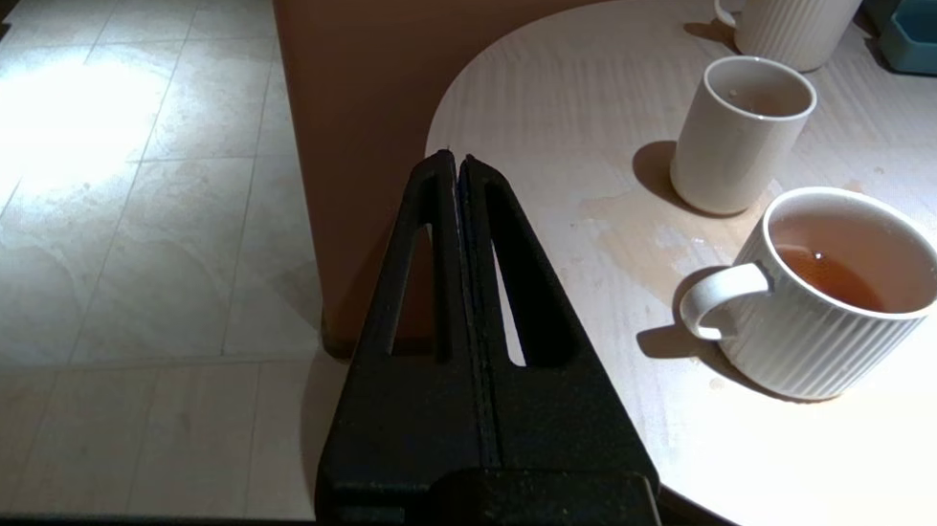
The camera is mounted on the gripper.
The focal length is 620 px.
### Verify: width of the cup > 10 cm?
no

### I need the length of the cup.
approx. 11.8 cm

### camera to the cup distance pls
approx. 41.0 cm

